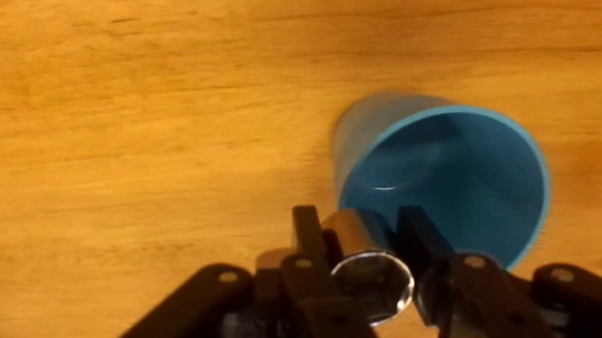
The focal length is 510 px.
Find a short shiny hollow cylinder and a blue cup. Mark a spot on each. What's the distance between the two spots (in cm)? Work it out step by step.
Short shiny hollow cylinder: at (372, 276), depth ≈ 14.6 cm
Blue cup: at (431, 153), depth ≈ 25.4 cm
Difference in the image plane ≈ 6.5 cm
Depth difference = 25.4 - 14.6 = 10.8 cm
Distance = √(difference in the image plane² + depth difference²) = √(6.5² + 10.8²) = 12.6 cm
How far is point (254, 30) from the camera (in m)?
0.240
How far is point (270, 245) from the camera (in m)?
0.283
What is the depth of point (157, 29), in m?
0.237
